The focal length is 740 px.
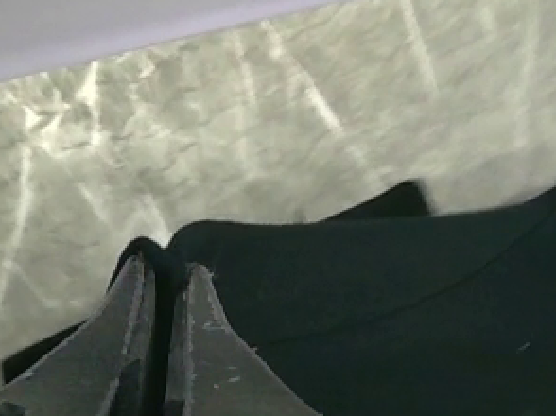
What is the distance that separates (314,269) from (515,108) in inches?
6.53

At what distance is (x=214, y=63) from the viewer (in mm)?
306

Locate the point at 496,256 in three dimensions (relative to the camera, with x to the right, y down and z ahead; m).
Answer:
(0.093, 0.021, 0.330)

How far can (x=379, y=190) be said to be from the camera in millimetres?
324

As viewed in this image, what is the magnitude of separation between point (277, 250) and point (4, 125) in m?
0.109

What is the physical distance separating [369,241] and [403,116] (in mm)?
75

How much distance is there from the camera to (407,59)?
0.364 metres

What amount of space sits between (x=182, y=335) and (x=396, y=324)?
20.4 cm

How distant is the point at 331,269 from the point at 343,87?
91 mm

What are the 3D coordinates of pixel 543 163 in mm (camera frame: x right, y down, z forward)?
(132, -22, 384)

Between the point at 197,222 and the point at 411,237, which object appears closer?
the point at 197,222

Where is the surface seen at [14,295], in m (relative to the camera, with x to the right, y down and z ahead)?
(-0.085, 0.028, 0.232)

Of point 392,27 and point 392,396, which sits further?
point 392,27

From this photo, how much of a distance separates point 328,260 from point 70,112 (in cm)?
11.3

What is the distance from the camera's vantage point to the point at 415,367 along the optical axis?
0.291 meters

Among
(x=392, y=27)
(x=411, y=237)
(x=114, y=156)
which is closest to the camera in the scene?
(x=114, y=156)

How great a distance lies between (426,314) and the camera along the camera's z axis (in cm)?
30.3

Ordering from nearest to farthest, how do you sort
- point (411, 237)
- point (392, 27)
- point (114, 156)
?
point (114, 156) → point (411, 237) → point (392, 27)

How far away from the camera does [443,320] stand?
305 millimetres

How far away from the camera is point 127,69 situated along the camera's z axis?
28.4 centimetres

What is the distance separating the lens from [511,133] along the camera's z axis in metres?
0.380

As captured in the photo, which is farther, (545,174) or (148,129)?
(545,174)

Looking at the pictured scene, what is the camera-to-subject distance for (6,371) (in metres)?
0.223
